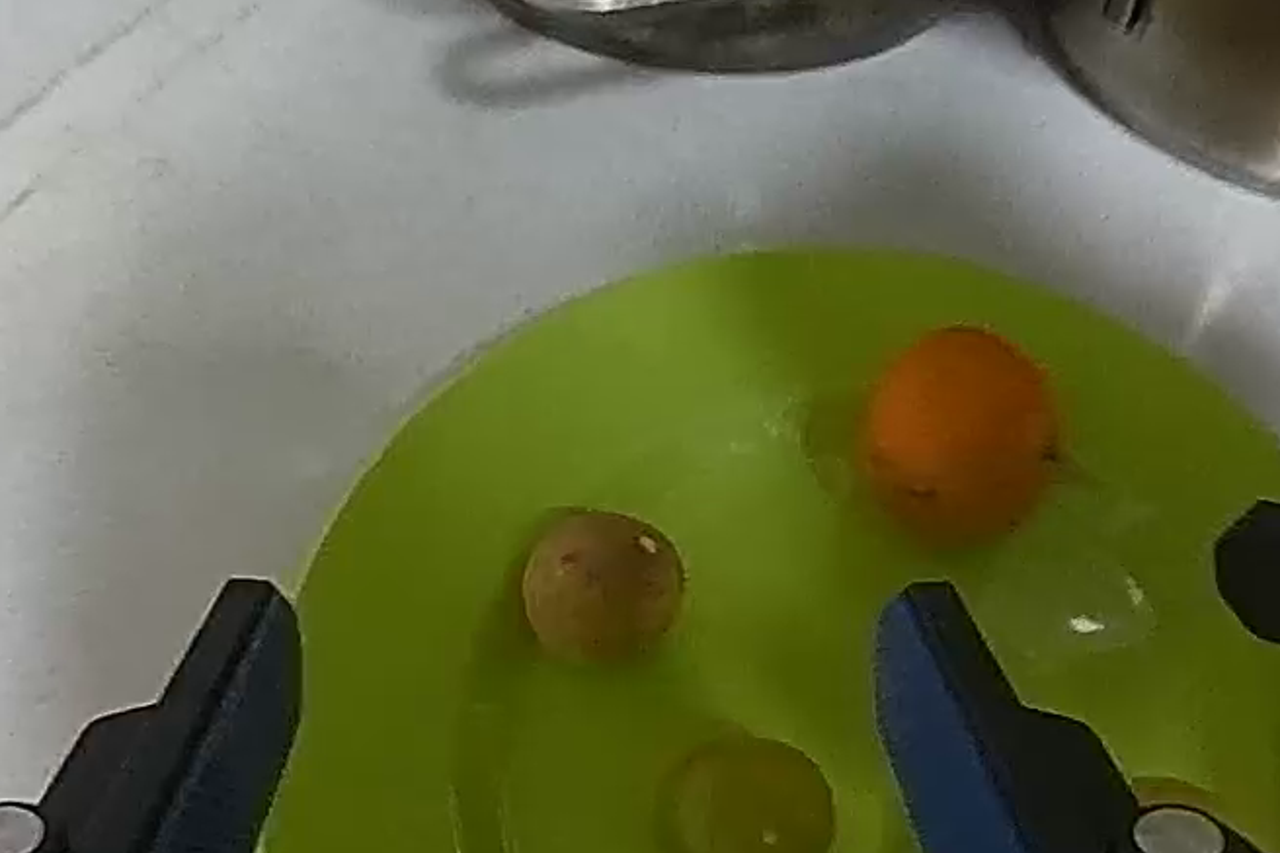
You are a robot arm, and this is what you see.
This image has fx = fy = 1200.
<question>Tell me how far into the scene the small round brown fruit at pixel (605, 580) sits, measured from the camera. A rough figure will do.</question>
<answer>around 203 mm</answer>
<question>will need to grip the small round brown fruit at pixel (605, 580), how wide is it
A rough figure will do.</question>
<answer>around 29 mm</answer>
